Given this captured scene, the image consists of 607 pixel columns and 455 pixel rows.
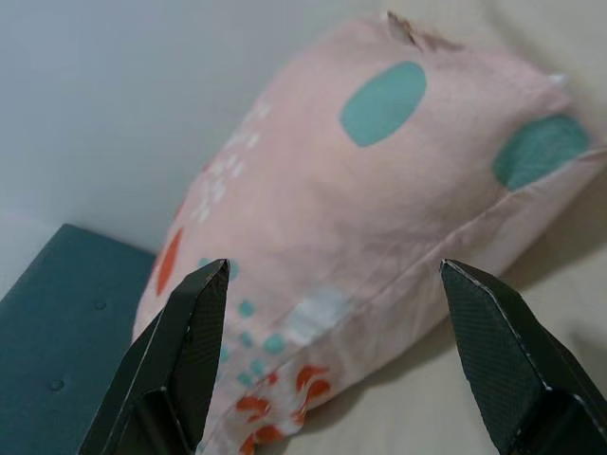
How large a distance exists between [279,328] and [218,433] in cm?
12.5

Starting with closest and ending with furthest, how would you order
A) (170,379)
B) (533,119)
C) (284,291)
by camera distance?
(170,379), (533,119), (284,291)

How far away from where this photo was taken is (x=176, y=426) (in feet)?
0.235

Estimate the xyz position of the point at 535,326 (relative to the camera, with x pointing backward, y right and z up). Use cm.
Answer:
(-7.9, 4.8, -2.1)

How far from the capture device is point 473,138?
155 mm

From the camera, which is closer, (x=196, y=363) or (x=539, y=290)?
(x=196, y=363)

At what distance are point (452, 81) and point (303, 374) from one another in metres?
0.199

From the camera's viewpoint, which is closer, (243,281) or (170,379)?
(170,379)

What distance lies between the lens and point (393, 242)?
0.627 ft

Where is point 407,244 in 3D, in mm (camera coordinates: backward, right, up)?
(-189, 51, -10)

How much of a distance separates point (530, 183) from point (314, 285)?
119mm

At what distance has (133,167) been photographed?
2.925 ft

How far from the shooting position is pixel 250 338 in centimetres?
24.7

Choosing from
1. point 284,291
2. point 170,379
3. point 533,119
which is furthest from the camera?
point 284,291

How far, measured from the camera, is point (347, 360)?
0.826 ft

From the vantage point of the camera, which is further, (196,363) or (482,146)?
(482,146)

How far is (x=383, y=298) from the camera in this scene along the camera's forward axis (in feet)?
0.703

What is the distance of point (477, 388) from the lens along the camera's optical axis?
0.090 m

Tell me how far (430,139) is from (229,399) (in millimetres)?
223

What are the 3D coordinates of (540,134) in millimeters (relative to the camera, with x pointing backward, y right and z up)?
(-150, 93, 35)

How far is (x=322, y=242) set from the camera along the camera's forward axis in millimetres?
207

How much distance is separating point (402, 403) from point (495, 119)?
6.49 inches

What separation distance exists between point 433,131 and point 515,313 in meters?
0.101
